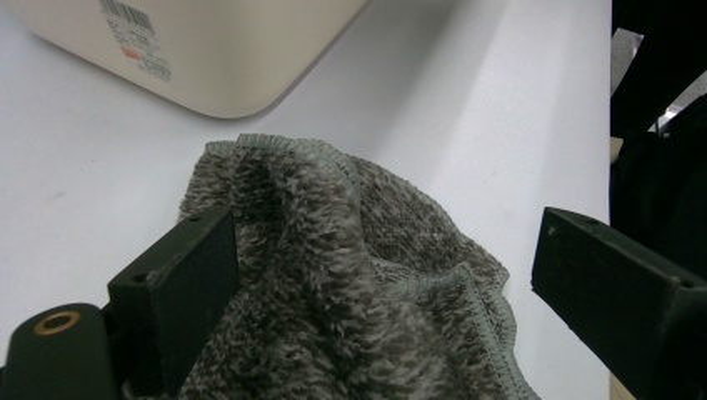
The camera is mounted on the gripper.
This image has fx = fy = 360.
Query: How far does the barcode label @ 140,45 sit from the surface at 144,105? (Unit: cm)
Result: 4.8
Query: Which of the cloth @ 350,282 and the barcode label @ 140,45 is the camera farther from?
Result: barcode label
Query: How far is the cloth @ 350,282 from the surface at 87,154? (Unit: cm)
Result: 16.3
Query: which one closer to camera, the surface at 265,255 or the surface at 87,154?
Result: surface at 265,255
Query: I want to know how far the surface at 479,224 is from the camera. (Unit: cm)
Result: 18.5
